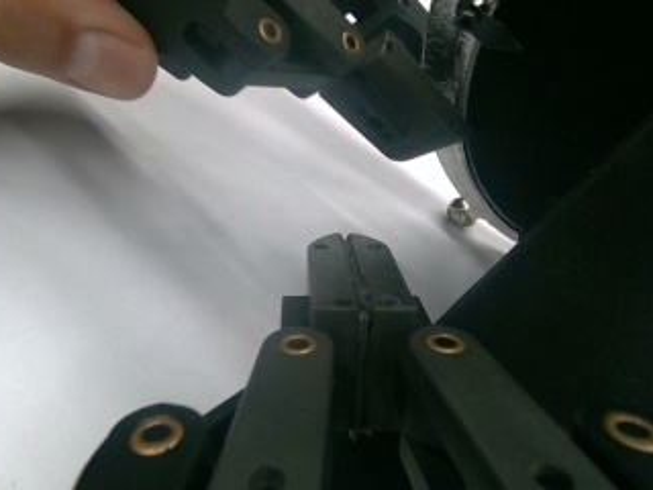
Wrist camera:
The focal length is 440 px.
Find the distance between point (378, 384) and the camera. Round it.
8 centimeters
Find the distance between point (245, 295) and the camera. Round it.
14 centimeters
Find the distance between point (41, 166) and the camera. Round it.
15 centimeters
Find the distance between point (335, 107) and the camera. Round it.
12 centimeters
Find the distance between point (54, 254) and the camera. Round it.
13 centimeters
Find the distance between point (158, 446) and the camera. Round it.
5 centimeters
